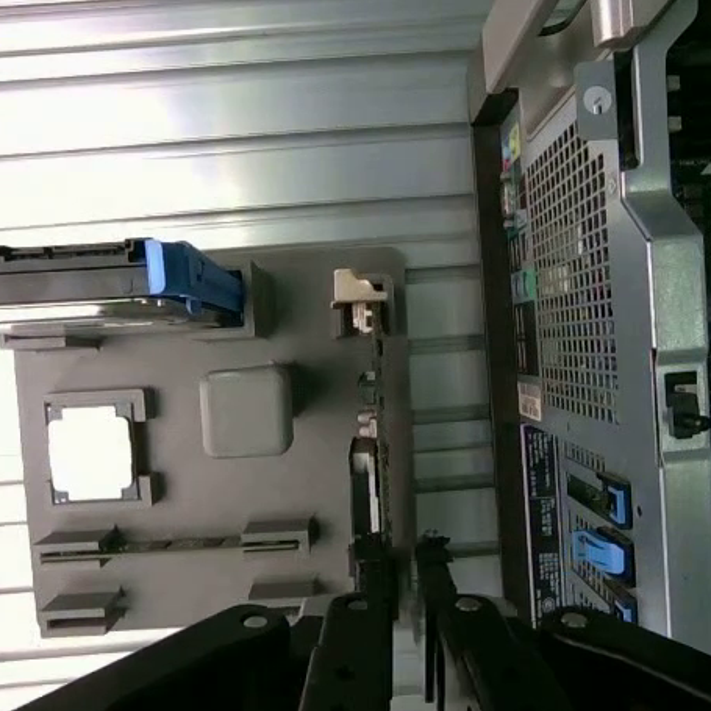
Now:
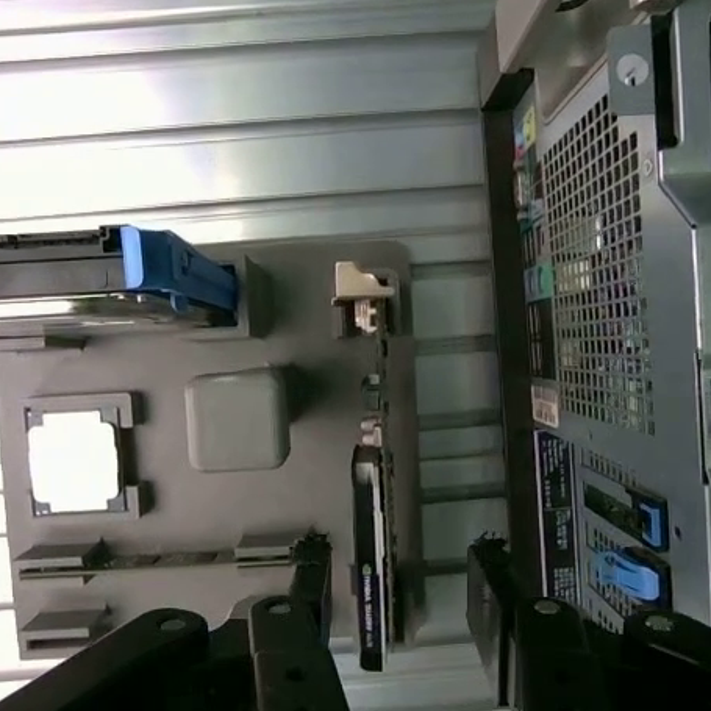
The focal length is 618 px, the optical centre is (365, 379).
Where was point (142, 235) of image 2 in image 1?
[164, 246]
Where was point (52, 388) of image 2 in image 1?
[70, 384]
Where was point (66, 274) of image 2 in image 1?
[96, 281]
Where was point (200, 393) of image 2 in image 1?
[214, 387]
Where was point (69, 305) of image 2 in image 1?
[97, 309]
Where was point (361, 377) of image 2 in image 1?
[358, 374]
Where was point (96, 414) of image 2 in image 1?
[111, 409]
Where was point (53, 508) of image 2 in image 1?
[71, 497]
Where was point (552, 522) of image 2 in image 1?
[537, 510]
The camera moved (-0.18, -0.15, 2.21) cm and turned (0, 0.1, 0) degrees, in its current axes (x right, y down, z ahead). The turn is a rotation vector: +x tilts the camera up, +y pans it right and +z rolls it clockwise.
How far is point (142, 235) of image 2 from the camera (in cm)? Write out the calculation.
In image 1: (164, 246)
Lens distortion: small
With the camera's turn undone = (164, 246) rotated by (0, -0.1, 0) degrees = (163, 246)
Parallax in x = 163 - 142 = 21 px
Pixels from centre = 163 - 365 = -202 px
Depth = (focal length × move right - pixels from centre × move ahead) / parallax = (618 × (-0.18) - (-202) × 2.21) / 21 = (-111.24 - (-446.42)) / 21 = 335.18 / 21 = 16.0 cm
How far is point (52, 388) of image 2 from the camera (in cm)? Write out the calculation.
In image 1: (70, 384)
Lens distortion: small
With the camera's turn undone = (70, 384) rotated by (0, -0.1, 0) degrees = (69, 384)
Parallax in x = 69 - 52 = 17 px
Pixels from centre = 69 - 365 = -296 px
Depth = (focal length × move right - pixels from centre × move ahead) / parallax = (618 × (-0.18) - (-296) × 2.21) / 17 = (-111.24 - (-654.16)) / 17 = 542.92 / 17 = 31.9 cm
